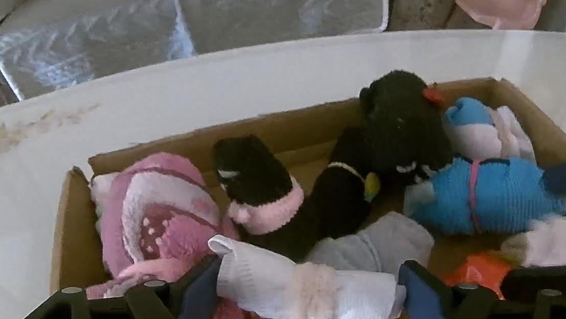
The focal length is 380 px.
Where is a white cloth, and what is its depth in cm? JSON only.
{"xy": [256, 278], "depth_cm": 13.0}
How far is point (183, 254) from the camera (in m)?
0.154
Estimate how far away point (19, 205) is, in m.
0.254
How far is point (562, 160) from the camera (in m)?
0.228
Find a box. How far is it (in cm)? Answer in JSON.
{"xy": [302, 137], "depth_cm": 26.0}
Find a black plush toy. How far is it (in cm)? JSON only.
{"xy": [273, 215], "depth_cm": 17.9}
